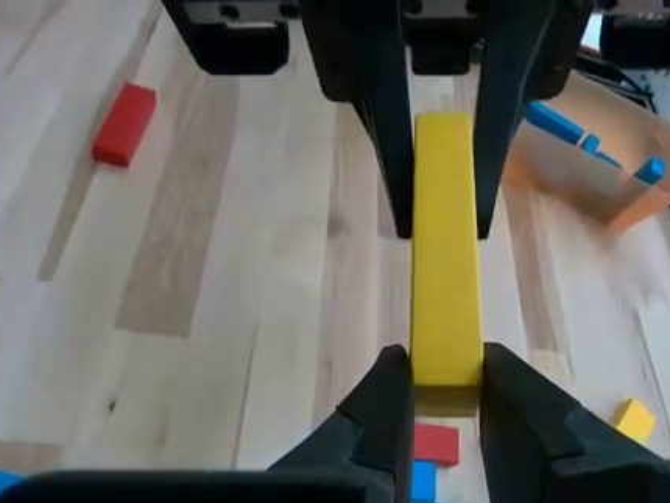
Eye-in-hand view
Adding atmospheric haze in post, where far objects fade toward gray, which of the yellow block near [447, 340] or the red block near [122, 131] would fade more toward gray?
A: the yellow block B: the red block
B

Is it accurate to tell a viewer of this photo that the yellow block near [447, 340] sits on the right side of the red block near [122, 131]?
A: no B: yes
B

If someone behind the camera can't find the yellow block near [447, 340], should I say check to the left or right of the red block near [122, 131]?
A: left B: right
B

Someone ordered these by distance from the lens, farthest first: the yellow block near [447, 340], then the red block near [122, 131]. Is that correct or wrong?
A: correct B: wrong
B

